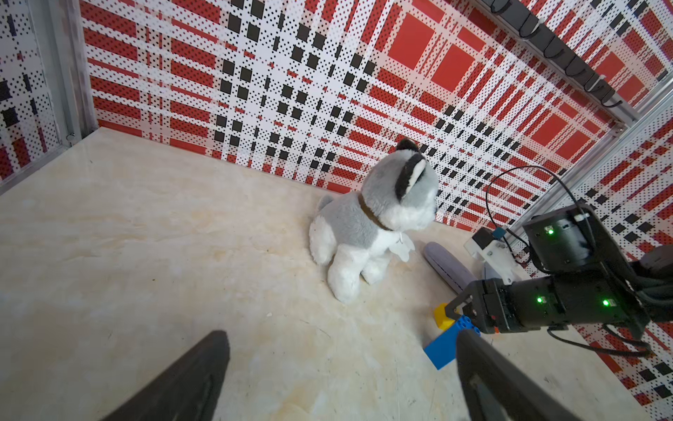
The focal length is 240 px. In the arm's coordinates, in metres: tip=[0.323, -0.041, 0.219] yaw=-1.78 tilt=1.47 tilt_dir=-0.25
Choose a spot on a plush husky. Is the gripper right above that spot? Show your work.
Plush husky: pixel (371, 226)
Going straight down, the gripper lands: below the picture
Offset right in the picture ≈ 0.087 m
Offset up in the picture ≈ 0.224 m
Picture right, in the arm's axes = (cos(yaw), sin(yaw)) = (cos(-1.78), sin(-1.78)) = (-0.208, -0.978)
Picture up, in the arm's axes = (-sin(yaw), cos(yaw)) = (0.978, -0.208)
Move = offset right × picture right + offset up × picture up = 0.087 × (-0.208, -0.978) + 0.224 × (0.978, -0.208) = (0.201, -0.132) m
Goal = tip + move = (0.323, -0.041) + (0.201, -0.132) = (0.524, -0.173) m
Length of the move = √(0.201² + (-0.132)²) = 0.240 m
Lined up (within 0.02 m)? 0.240 ≥ 0.02, so no
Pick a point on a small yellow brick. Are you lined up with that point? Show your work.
Small yellow brick: pixel (444, 316)
Going straight down, the gripper lands: below the picture
Offset right in the picture ≈ 0.278 m
Offset up in the picture ≈ 0.198 m
Picture right, in the arm's axes = (cos(yaw), sin(yaw)) = (cos(-1.78), sin(-1.78)) = (-0.208, -0.978)
Picture up, in the arm's axes = (-sin(yaw), cos(yaw)) = (0.978, -0.208)
Move = offset right × picture right + offset up × picture up = 0.278 × (-0.208, -0.978) + 0.198 × (0.978, -0.208) = (0.136, -0.313) m
Goal = tip + move = (0.323, -0.041) + (0.136, -0.313) = (0.459, -0.354) m
Length of the move = √(0.136² + (-0.313)²) = 0.341 m
Lined up (within 0.02 m)? 0.341 ≥ 0.02, so no
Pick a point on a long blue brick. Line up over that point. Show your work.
Long blue brick: pixel (442, 348)
Going straight down, the gripper lands: below the picture
Offset right in the picture ≈ 0.238 m
Offset up in the picture ≈ 0.134 m
Picture right, in the arm's axes = (cos(yaw), sin(yaw)) = (cos(-1.78), sin(-1.78)) = (-0.208, -0.978)
Picture up, in the arm's axes = (-sin(yaw), cos(yaw)) = (0.978, -0.208)
Move = offset right × picture right + offset up × picture up = 0.238 × (-0.208, -0.978) + 0.134 × (0.978, -0.208) = (0.082, -0.261) m
Goal = tip + move = (0.323, -0.041) + (0.082, -0.261) = (0.405, -0.302) m
Length of the move = √(0.082² + (-0.261)²) = 0.274 m
Lined up to begin with (within 0.02 m)? 0.274 ≥ 0.02, so no
